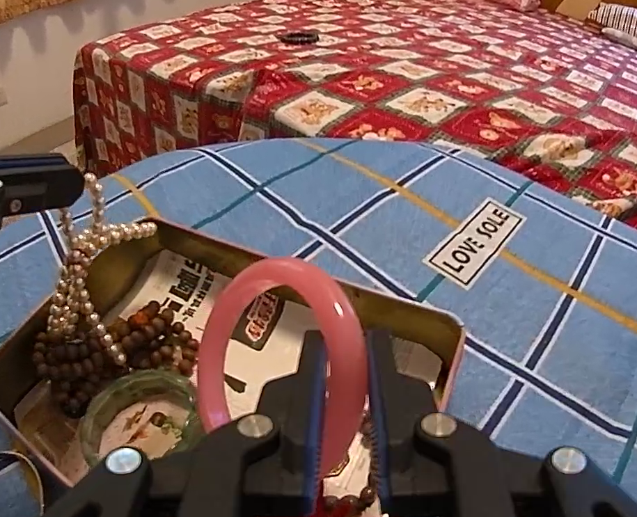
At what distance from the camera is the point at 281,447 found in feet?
0.241

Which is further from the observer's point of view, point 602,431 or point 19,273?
point 19,273

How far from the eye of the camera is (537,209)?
12.26 inches

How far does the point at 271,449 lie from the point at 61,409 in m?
0.183

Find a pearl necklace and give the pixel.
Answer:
[74,289]

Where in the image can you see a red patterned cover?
(493,93)

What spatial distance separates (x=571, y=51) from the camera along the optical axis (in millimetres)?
908

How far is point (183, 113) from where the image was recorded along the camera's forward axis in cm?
67.0

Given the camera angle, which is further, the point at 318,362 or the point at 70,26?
the point at 70,26

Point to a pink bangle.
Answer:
[277, 309]

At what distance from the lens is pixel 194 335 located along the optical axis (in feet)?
0.774

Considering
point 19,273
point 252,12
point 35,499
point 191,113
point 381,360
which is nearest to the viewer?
point 381,360

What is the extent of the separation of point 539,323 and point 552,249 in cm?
7.2

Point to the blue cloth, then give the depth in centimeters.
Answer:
(562,316), 23.6 centimeters

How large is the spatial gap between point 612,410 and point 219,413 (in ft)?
0.664

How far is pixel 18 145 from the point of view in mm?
1566

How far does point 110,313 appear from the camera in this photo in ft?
0.795

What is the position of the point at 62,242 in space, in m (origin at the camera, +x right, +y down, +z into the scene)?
(-0.193, -0.010, 0.280)

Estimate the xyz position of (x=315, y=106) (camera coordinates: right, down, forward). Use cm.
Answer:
(-0.5, -19.0, 50.9)

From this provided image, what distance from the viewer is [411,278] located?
0.267 metres

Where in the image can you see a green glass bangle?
(143,417)

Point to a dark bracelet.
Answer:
(300, 37)

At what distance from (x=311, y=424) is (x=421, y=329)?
141mm
